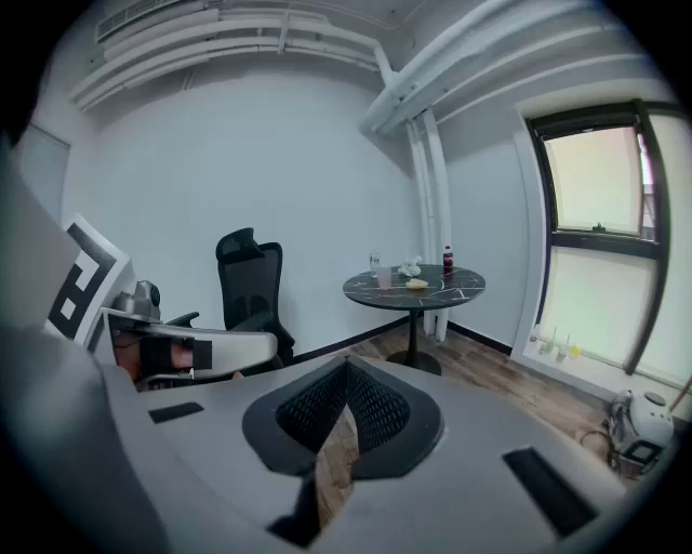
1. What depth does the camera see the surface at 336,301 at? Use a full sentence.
The depth of the surface at 336,301 is 54.2 inches.
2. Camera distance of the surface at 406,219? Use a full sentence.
The distance from the camera to the surface at 406,219 is 60.0 inches.
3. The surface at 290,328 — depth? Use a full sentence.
Looking through the camera, the surface at 290,328 is about 49.3 inches away.
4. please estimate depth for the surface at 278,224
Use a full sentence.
The z-distance from the camera to the surface at 278,224 is 43.8 inches.
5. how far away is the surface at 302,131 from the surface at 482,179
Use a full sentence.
A straight line from the surface at 482,179 to the surface at 302,131 would be 56.2 inches long.
